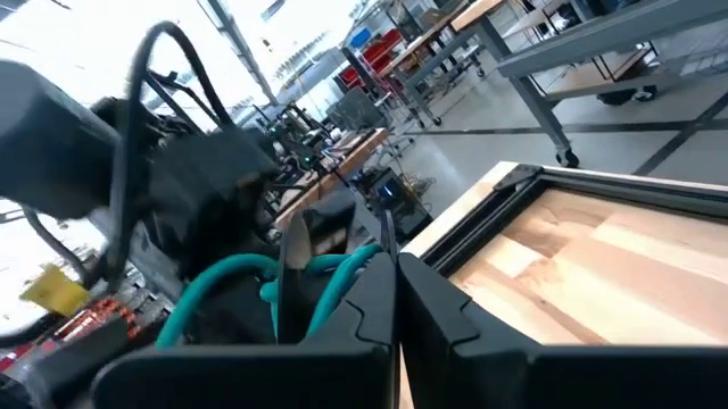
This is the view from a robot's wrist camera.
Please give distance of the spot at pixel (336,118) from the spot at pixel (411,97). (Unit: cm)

Roughly 104 cm.

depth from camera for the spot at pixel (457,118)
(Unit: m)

Roughly 4.29 m.

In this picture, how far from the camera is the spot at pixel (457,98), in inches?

Roughly 194 in.

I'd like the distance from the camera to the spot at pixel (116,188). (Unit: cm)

Roughly 18 cm.

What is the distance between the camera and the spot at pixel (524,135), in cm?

Roughly 268 cm.

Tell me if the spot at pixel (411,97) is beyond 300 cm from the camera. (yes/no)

Yes.

